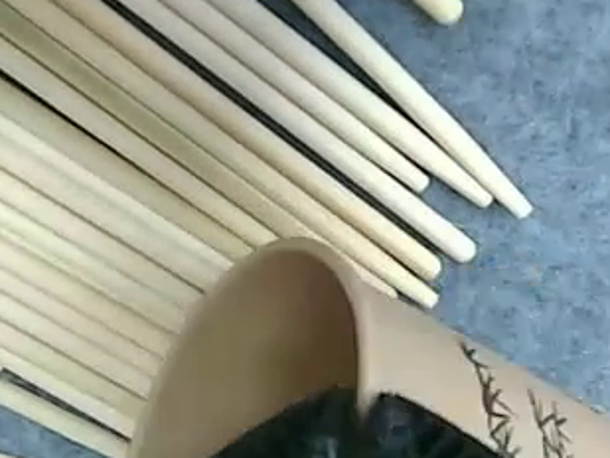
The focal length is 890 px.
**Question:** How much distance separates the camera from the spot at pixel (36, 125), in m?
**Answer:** The spot at pixel (36, 125) sits about 0.185 metres away.

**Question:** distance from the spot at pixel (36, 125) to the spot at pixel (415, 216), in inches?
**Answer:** 3.0 inches

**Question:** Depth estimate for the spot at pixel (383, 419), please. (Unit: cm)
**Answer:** I'd estimate 12.1 centimetres.

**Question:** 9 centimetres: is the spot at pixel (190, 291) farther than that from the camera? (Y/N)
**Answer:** Y.

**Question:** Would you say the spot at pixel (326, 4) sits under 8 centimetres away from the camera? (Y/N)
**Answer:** N.

